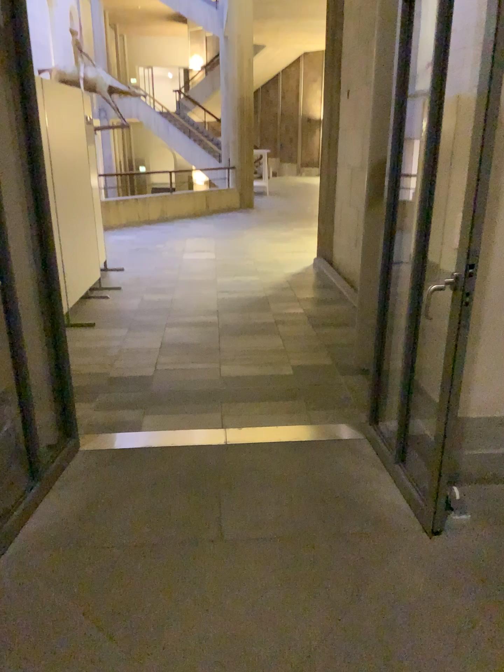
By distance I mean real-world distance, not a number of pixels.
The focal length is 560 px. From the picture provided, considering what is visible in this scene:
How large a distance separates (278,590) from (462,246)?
4.43ft

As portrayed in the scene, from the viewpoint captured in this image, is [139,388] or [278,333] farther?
[278,333]

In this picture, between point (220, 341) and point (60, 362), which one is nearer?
point (60, 362)

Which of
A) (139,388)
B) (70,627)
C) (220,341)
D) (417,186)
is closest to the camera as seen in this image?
(70,627)

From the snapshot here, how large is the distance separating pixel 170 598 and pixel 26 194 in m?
1.75

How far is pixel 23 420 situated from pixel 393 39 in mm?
2300

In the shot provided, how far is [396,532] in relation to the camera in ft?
7.40

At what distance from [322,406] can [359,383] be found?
41 centimetres

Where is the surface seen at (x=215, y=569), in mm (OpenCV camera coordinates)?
(-132, 890, 2066)

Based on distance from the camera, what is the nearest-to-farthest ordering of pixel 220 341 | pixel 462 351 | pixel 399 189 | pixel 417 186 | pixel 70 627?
pixel 70 627, pixel 462 351, pixel 417 186, pixel 399 189, pixel 220 341

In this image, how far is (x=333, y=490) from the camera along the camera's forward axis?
8.29 ft

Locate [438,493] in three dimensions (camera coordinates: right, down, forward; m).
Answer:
(0.77, 0.68, 2.31)

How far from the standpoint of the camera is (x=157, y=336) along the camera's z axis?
4488mm

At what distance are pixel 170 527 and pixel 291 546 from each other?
1.64 feet

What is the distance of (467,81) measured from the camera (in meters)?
1.77

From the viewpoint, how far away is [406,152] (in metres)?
2.29

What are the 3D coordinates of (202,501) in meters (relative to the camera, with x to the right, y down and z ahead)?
(-0.21, 0.76, 2.46)

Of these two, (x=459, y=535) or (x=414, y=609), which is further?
(x=459, y=535)

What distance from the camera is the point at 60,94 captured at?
15.0ft

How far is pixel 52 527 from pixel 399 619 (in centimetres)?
137

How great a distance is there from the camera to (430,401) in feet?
8.29

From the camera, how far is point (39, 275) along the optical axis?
101 inches

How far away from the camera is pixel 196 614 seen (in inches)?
73.9
